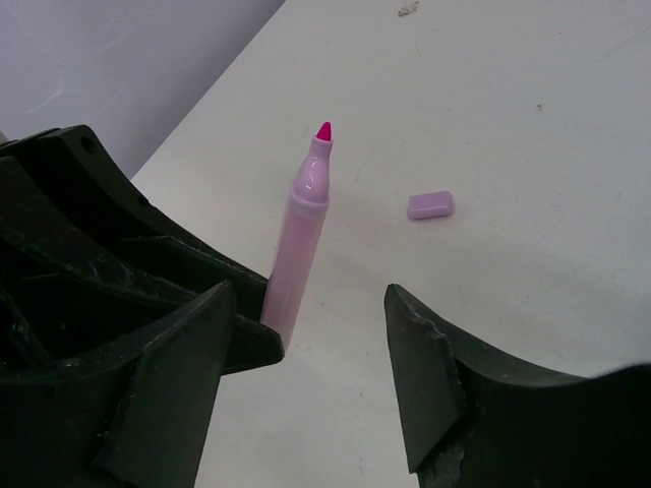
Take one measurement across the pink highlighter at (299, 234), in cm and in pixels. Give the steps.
Actual size: about 1.4 cm
Edges: (281, 230), (318, 239)
Apparent size = sqrt((318 - 281)^2 + (239 - 230)^2) = 38 px
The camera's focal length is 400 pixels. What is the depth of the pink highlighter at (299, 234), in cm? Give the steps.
Distance = focal length * actual size / apparent size = 400 * 1.4 / 38 = 14.7 cm
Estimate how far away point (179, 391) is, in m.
0.09
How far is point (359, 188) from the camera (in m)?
0.44
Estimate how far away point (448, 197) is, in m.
0.37
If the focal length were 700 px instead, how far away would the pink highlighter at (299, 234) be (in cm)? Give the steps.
Distance = focal length * actual size / apparent size = 700 * 1.4 / 38 = 25.8 cm
